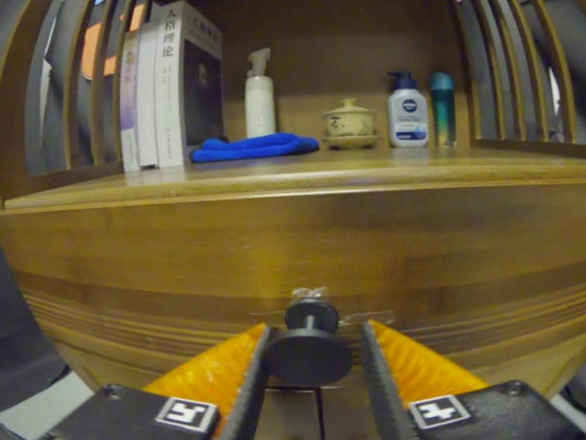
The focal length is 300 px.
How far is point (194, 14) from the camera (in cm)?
31.0
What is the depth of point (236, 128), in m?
0.47
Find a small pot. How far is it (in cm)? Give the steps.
Position in the image: (348, 120)
Edge pixels: (323, 118), (373, 116)
Span in pixels = √((373 - 323)² + (118 - 116)²) = 50 px
Real span ≈ 7.0 cm
Distance from the camera = focal length · real span / span in pixels = 300 · 7.0 / 50 = 42.0 cm
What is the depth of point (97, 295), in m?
0.14
